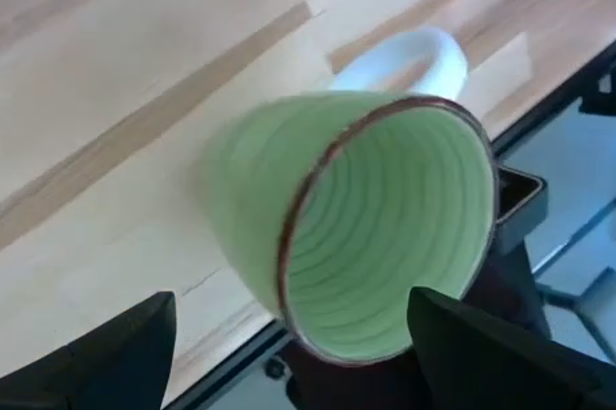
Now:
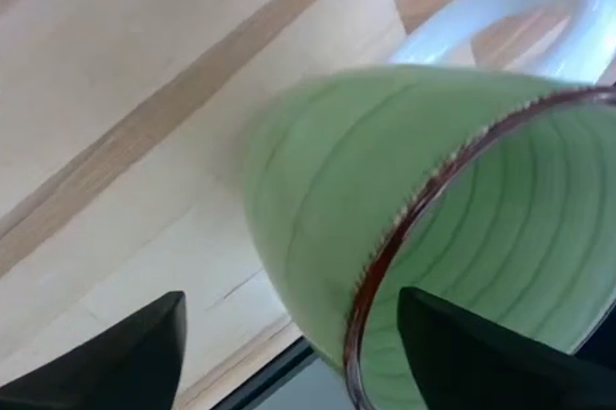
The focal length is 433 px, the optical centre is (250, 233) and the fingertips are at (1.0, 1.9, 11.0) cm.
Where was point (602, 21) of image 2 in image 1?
[449, 60]
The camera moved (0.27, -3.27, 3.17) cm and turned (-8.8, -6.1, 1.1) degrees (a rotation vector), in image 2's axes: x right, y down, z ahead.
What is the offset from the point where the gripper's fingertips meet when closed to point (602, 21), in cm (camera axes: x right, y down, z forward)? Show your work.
Same point in image 1: (449, 60)
Lens distortion: small
Corrected for the turn = (449, 60) rotated by (8.8, 6.1, -1.1) degrees = (523, -42)
Parallax in x = 523 - 602 = -79 px
Pixels from centre = 523 - 250 = 273 px
Depth = (focal length * move right - pixels from centre * move ahead) / parallax = (433 * 0.27 - 273 * 3.17) / (-79) = (116.91 - 865.41) / (-79) = -748.5 / (-79) = 9.5 cm
Right of the camera = (x - centre x) * depth / focal length = (602 - 250) * 9.5 / 433 = 7.7 cm
Down from the camera = (y - centre y) * depth / focal length = (21 - 233) * 9.5 / 433 = -4.7 cm
From the fingertips = (right, down, depth) - fingertips = (7.7, -4.7, 9.5) - (1.0, 1.9, 11.0) = (6.7, -6.6, -1.5) cm
Between the fingers? no
